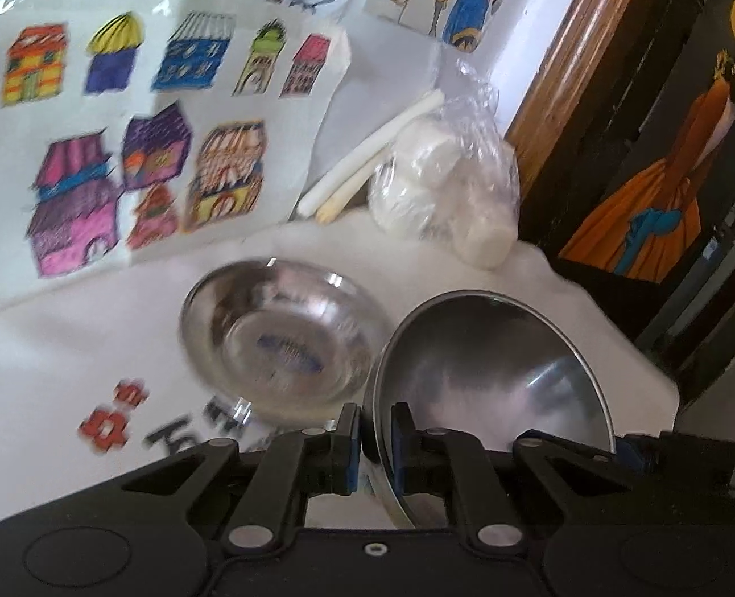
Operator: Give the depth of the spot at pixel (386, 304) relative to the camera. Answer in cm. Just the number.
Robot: 41.5
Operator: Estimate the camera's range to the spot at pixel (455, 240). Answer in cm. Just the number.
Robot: 53.2
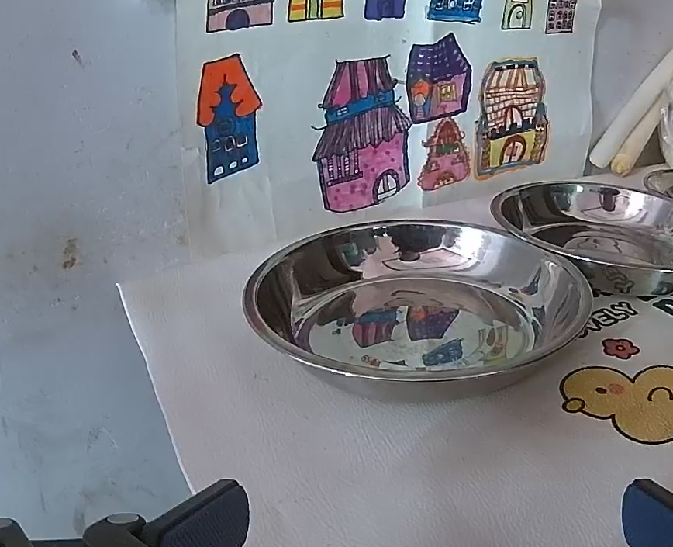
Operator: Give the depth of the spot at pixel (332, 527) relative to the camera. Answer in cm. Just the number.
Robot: 18.3
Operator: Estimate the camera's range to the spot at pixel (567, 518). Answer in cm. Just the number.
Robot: 17.4
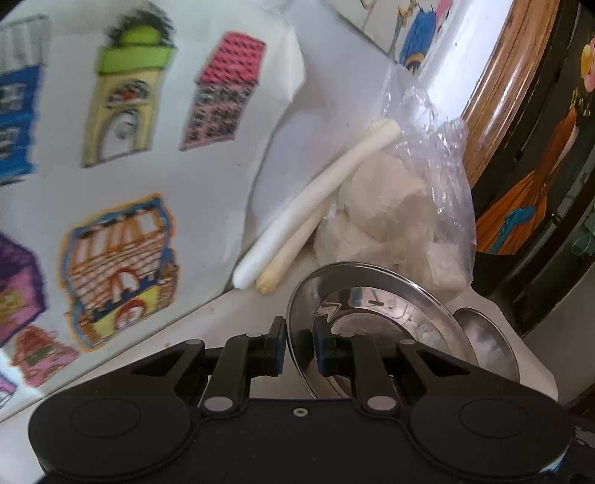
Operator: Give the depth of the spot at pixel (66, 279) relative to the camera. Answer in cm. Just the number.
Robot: 10.4
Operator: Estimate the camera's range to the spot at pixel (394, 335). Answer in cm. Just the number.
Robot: 20.2
